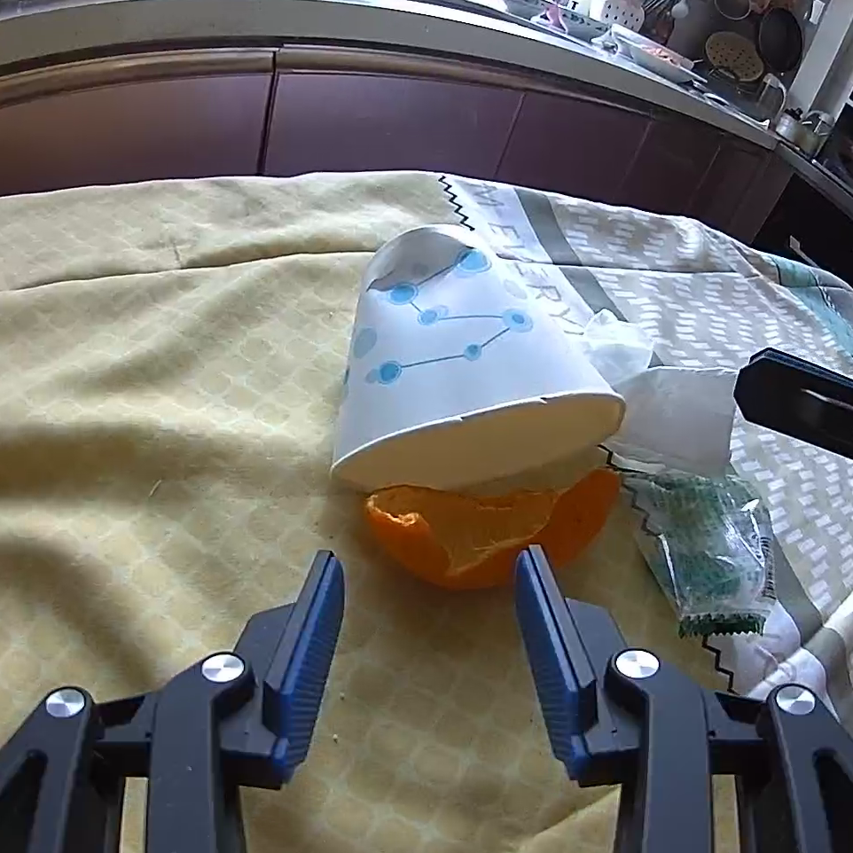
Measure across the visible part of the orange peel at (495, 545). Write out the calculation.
True span ≈ 2.6 cm
Edges: (491, 496), (500, 586)
Apparent span = √((500 - 491)² + (586 - 496)²) = 90 px
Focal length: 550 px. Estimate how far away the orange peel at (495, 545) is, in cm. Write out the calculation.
Distance from the camera = focal length × true span / apparent span = 550 × 2.6 / 90 = 15.9 cm
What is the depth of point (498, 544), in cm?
14.6
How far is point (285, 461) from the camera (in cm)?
16.1
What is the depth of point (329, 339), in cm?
20.5
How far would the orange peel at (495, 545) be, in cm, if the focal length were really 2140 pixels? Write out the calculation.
Distance from the camera = focal length × true span / apparent span = 2140 × 2.6 / 90 = 61.8 cm
